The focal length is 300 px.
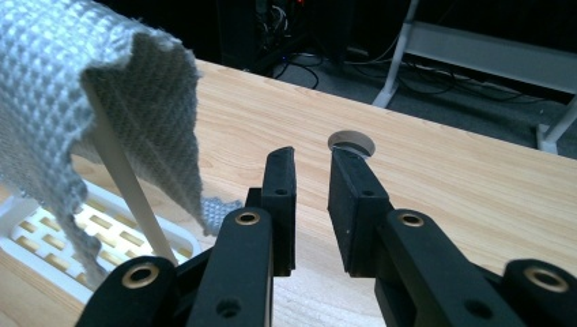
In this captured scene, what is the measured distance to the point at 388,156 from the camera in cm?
30.2

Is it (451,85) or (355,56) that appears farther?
(355,56)

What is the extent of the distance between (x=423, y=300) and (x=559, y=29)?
1913 mm

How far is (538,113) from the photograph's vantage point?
148.8 cm

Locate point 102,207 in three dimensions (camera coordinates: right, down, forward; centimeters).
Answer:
(-14.6, 3.5, 23.2)

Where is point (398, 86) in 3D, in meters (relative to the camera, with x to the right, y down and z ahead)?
(0.604, -0.421, 1.620)

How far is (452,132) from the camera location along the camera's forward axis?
33.2cm

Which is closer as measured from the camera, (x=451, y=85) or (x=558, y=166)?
(x=558, y=166)

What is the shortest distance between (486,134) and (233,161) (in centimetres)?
145.1

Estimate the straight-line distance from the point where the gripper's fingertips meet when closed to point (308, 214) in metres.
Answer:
0.14

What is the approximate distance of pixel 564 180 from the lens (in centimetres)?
28.4

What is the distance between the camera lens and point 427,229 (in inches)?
2.61

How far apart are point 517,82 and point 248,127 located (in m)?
1.83

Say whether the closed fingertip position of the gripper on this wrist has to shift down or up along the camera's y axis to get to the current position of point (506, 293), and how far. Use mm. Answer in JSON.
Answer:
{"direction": "down", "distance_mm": 19}

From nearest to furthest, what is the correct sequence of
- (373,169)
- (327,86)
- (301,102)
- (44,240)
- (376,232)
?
(376,232) → (44,240) → (373,169) → (301,102) → (327,86)

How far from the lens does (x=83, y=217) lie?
22.6 centimetres

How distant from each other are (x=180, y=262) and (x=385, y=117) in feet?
0.88

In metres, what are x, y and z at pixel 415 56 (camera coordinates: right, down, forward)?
(0.752, -0.628, 1.733)

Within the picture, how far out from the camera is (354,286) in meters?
0.21

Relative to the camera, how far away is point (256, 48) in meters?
1.51

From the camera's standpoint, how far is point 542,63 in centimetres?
118.9

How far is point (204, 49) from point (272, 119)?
4.387 ft

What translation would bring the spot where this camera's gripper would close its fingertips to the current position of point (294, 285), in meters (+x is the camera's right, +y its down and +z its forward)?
(-0.004, 0.078, 0.093)

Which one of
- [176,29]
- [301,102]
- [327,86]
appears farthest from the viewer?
[327,86]

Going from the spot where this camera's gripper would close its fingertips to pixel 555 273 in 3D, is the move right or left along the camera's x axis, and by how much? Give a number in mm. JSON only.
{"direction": "right", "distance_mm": 42}

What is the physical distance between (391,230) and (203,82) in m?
0.38
